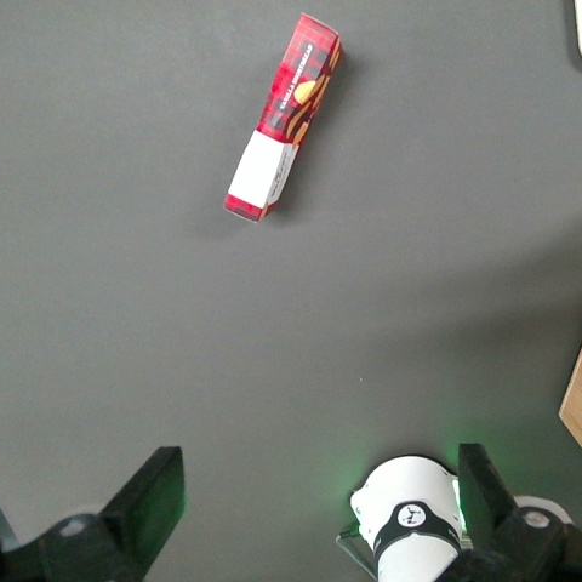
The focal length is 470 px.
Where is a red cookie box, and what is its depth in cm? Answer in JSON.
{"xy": [283, 118], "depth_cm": 47.7}
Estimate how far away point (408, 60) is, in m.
0.553
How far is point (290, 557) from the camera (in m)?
0.799
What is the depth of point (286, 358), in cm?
67.6
